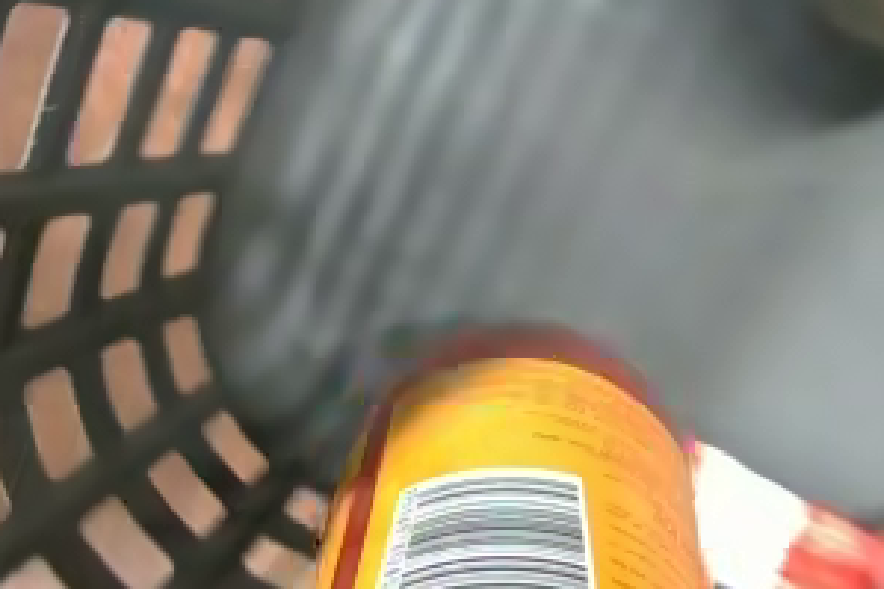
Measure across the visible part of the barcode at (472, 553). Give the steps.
True span ≈ 2.0 cm
Edges: (382, 561), (588, 545)
Span in pixels = √((588 - 382)² + (561 - 545)²) = 207 px
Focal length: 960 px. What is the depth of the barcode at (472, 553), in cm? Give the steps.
Distance = focal length × true span / span in pixels = 960 × 2.0 / 207 = 9.3 cm
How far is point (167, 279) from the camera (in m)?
0.207
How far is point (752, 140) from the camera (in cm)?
21.4
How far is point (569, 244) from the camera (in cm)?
22.4
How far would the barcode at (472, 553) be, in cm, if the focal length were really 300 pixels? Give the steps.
Distance = focal length × true span / span in pixels = 300 × 2.0 / 207 = 2.9 cm
